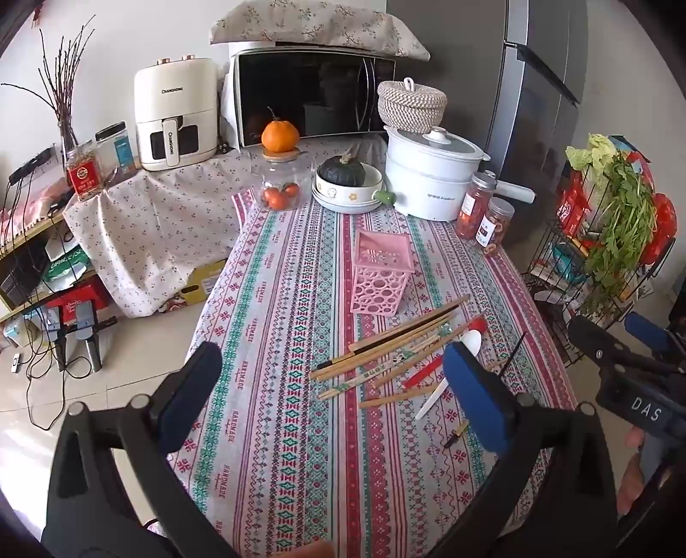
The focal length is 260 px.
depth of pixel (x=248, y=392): 28.3 centimetres
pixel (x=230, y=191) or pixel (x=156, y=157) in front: pixel (x=156, y=157)
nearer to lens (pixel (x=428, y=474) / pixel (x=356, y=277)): pixel (x=428, y=474)
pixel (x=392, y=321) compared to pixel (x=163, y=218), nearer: pixel (x=392, y=321)
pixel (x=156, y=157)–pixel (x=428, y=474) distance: 80.2 centimetres
